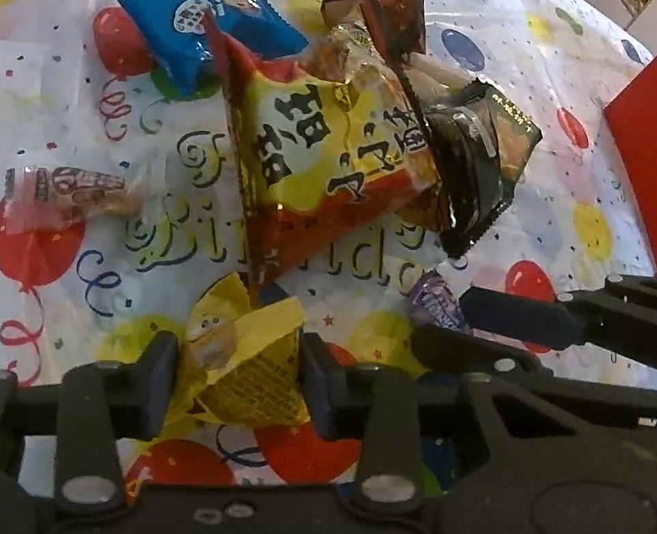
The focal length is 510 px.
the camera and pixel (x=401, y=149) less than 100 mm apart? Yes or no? no
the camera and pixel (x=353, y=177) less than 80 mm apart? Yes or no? no
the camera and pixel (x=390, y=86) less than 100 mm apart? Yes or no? no
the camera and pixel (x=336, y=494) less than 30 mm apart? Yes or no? no
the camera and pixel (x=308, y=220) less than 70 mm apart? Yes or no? no
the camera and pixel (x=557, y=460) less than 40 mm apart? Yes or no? no
